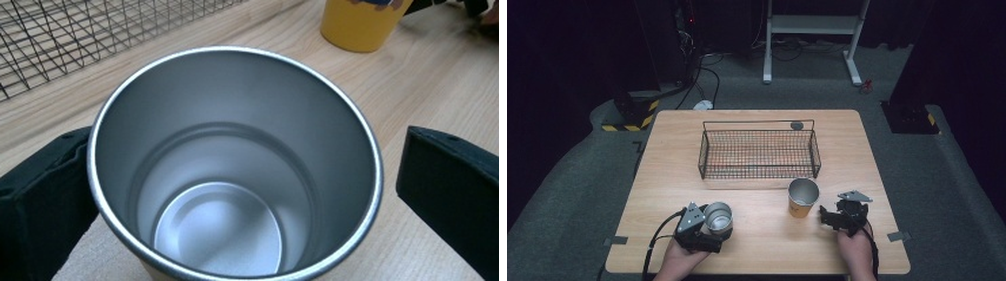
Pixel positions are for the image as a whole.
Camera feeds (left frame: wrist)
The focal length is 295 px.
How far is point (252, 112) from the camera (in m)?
0.120
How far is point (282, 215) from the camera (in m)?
0.128
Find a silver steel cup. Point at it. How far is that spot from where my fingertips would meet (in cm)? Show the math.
Where the fingertips would meet: pixel (247, 137), depth ~ 11.4 cm
Silver steel cup: pixel (233, 173), depth ~ 13.6 cm
Forward = object depth - fingertip depth = 13.6 - 11.4 = 2.2 cm
Right of the fingertips ~ -0.4 cm
Down from the fingertips ~ 1.8 cm
Total distance = sqrt(forward**2 + right**2 + down**2) = sqrt(2.2**2 + (-0.4)**2 + 1.8**2) = 2.9 cm
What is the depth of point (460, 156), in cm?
6.8
